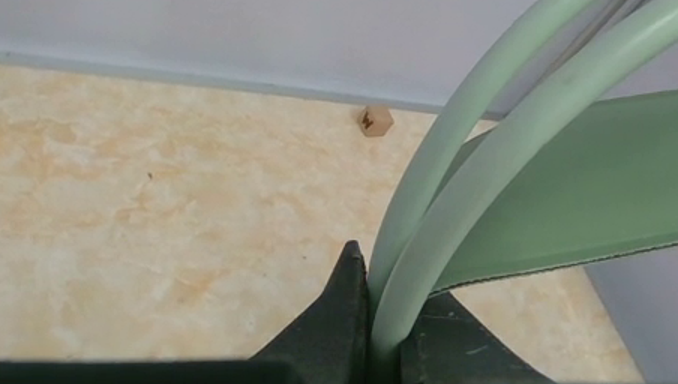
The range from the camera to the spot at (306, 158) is 76 cm.
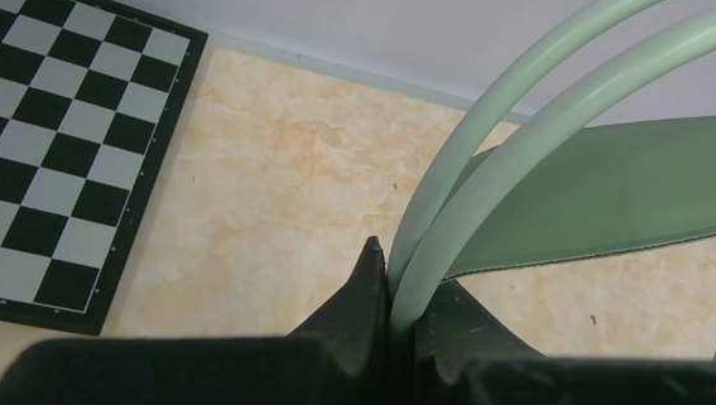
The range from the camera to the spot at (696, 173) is 10 cm.
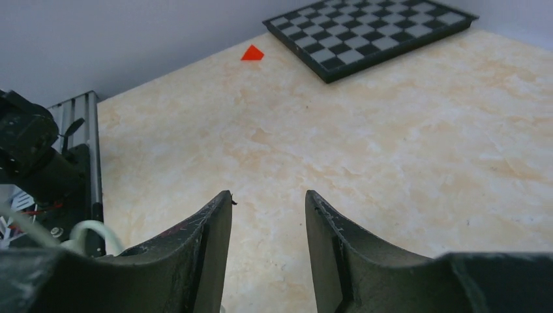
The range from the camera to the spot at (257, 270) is 29 cm.
